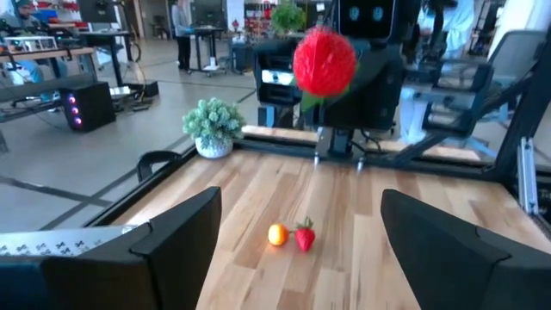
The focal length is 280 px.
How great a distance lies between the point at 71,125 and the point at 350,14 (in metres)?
3.958

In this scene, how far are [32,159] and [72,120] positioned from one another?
771mm

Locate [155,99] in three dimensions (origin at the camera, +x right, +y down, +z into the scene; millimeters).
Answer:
(-1976, -934, 4505)

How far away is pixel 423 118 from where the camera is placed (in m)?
0.223

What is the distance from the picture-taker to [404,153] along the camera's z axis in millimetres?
659

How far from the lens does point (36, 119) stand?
361.4cm

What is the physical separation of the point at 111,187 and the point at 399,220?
252.7cm

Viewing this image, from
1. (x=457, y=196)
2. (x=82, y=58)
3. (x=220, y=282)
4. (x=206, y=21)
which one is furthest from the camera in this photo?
(x=206, y=21)

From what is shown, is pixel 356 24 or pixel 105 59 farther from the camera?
pixel 105 59

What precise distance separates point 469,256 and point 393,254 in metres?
0.408

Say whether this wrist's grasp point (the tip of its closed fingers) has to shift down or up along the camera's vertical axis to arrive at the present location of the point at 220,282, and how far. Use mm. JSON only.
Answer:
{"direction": "down", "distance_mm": 152}

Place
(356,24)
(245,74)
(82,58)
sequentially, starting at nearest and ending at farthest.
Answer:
(356,24) → (82,58) → (245,74)

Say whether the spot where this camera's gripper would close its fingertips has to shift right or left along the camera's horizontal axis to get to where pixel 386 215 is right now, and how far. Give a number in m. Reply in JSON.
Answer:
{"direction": "right", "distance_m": 0.030}

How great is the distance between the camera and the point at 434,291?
77 millimetres

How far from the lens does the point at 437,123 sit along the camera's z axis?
0.703 feet

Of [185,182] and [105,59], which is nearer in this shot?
[185,182]

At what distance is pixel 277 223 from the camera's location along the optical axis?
49.2 centimetres

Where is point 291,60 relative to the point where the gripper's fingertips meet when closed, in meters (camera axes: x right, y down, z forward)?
(0.003, -0.104, 0.137)

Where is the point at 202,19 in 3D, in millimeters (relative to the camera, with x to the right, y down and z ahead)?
(-1441, -2665, 5365)

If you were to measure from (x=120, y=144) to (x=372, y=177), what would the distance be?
3.007 meters

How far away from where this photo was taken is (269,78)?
26.0 cm

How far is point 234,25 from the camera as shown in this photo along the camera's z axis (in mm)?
5387

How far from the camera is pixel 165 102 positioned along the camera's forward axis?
173.14 inches

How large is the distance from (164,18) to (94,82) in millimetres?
2802

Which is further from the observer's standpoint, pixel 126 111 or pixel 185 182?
pixel 126 111

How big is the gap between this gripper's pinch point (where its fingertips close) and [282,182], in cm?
51.0

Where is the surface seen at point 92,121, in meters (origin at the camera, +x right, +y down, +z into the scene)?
(-2.224, -0.423, 3.326)
